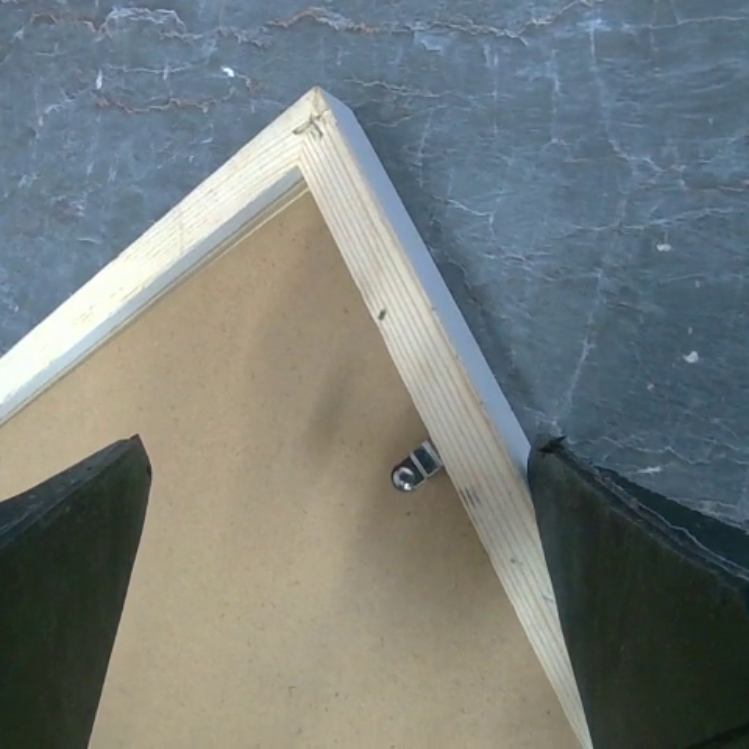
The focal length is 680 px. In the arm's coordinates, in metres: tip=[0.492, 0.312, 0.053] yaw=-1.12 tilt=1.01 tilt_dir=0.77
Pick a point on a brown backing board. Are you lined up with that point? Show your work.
Brown backing board: pixel (320, 632)
Spot straight below the gripper: (395, 445)
Error right in the picture ≈ -0.026 m
Error up in the picture ≈ -0.055 m
Picture right, in the arm's axes = (cos(yaw), sin(yaw)) = (cos(-1.12), sin(-1.12)) = (0.436, -0.900)
Picture up, in the arm's axes = (-sin(yaw), cos(yaw)) = (0.900, 0.436)
Move = error right * picture right + error up * picture up = -0.026 * (0.436, -0.900) + (-0.055) * (0.900, 0.436) = (-0.061, -0.001) m
New position = tip + move = (0.492, 0.312) + (-0.061, -0.001) = (0.431, 0.311) m
Distance to move = sqrt((-0.061)^2 + (-0.001)^2) = 0.061 m
Lined up (within 0.02 m)? 0.061 >= 0.02, so no
